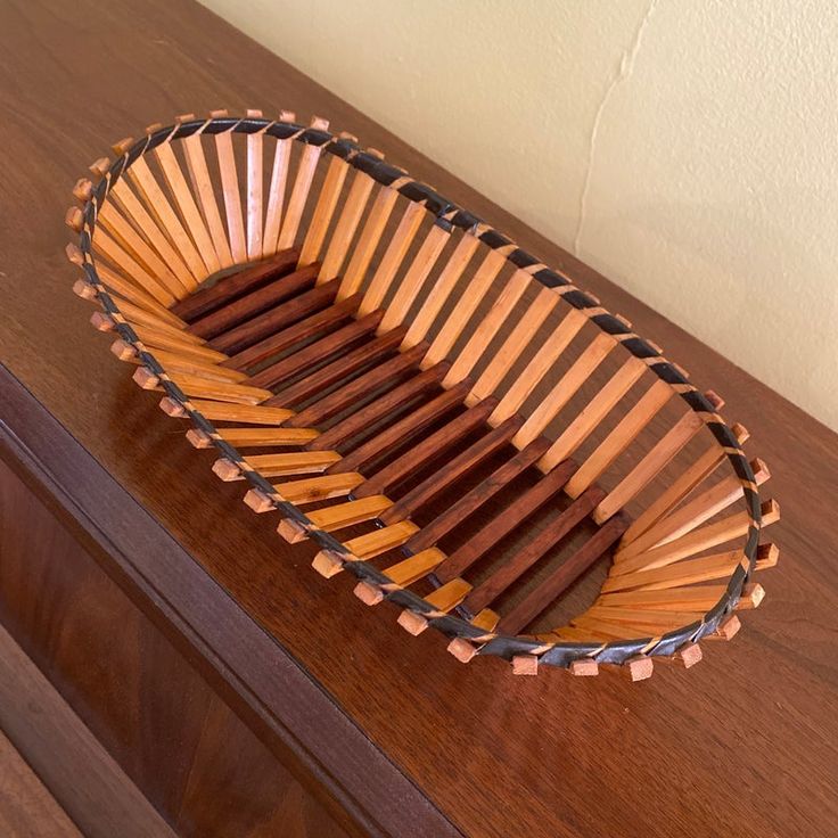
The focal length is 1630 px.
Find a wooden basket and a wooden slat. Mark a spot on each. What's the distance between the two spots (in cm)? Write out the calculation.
Wooden basket: at (420, 395), depth ≈ 66.8 cm
Wooden slat: at (230, 191), depth ≈ 68.7 cm
Offset in the image plane ≈ 11.8 cm
Depth offset = 68.7 − 66.8 = 1.9 cm
Total distance = √(offset in the image plane² + depth offset²) = √(11.8² + 1.9²) = 12.0 cm
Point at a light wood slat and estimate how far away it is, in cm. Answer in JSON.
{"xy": [689, 572], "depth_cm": 58.2}
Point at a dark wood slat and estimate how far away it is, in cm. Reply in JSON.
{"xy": [478, 495], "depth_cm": 62.6}
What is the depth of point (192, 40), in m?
0.843
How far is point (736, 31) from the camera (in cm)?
69.6
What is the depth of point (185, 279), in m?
0.675
